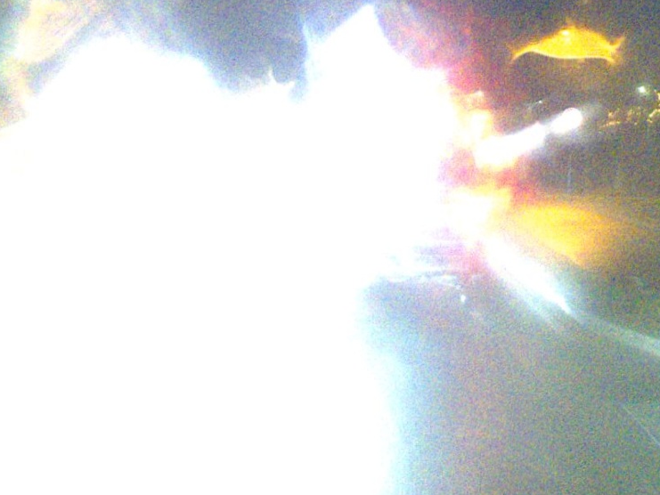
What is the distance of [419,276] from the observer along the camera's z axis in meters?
13.0

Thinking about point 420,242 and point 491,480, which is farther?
point 420,242

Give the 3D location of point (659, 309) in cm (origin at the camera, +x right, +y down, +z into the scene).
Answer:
(299, 54, 1298)

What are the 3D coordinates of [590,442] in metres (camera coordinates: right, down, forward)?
(1.44, 1.02, 7.93)

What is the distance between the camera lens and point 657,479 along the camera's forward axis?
22.5 ft

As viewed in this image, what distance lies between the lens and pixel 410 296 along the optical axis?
42.6 ft

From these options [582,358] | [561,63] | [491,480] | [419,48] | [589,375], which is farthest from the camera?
[561,63]

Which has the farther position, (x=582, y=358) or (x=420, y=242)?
(x=420, y=242)

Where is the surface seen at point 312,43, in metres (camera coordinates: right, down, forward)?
(-0.16, -1.75, 12.84)

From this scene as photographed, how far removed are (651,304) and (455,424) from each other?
18.3ft

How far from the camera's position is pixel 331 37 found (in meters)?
12.8

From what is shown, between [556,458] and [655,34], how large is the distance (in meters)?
36.1

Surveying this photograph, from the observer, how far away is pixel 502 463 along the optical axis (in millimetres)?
7315

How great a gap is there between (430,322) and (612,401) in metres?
4.11

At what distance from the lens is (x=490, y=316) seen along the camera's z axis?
13087mm

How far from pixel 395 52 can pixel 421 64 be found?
0.28 m

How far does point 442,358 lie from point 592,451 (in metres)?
3.41

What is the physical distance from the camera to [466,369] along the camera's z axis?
10446 millimetres

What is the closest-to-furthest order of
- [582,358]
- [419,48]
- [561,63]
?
[582,358]
[419,48]
[561,63]

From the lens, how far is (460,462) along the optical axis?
746 centimetres

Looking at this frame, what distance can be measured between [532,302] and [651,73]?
30375 millimetres

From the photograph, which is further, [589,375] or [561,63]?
[561,63]

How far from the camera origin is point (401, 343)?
12.9 m
